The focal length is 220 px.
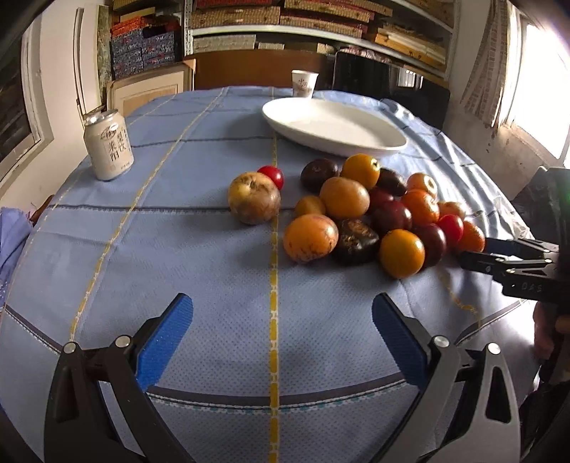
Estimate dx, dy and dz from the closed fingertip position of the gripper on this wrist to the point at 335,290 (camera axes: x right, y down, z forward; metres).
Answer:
(0.038, 0.005, 0.019)

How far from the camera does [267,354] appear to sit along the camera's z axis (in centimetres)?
11.3

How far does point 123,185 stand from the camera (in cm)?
22.3

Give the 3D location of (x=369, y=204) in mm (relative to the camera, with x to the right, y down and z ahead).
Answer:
(88, -30, 205)

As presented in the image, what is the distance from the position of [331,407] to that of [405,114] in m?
0.783

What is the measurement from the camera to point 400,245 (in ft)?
0.479

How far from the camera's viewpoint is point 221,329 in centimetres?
12.4

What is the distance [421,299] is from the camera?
144 millimetres

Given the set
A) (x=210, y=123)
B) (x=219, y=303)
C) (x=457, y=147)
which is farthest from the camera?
(x=457, y=147)

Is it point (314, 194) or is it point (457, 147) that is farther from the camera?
point (457, 147)

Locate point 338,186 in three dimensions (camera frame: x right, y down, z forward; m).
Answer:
(0.049, -0.041, 0.182)

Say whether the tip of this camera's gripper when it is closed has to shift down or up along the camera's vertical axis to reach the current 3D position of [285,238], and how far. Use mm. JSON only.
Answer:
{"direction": "up", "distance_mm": 32}

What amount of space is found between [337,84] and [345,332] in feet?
4.630

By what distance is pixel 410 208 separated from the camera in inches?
7.34

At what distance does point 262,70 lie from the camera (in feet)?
3.488

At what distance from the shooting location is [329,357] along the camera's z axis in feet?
0.367

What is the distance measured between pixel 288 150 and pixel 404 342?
0.282 meters

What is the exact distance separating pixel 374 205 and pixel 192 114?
42.0 cm

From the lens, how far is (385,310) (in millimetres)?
93

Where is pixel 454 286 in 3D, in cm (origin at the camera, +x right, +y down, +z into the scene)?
(16.2, 4.8, 15.4)

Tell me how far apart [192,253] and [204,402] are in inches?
4.46

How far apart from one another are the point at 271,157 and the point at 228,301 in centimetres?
20.5

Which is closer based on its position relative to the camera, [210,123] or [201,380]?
[201,380]

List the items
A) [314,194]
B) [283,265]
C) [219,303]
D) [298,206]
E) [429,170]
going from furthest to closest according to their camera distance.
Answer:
[429,170] > [314,194] > [298,206] > [283,265] > [219,303]

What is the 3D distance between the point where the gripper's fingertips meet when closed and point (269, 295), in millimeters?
17

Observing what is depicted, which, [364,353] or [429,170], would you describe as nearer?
[364,353]

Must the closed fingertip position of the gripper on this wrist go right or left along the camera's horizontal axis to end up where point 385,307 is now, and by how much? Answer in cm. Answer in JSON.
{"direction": "right", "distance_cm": 5.0}
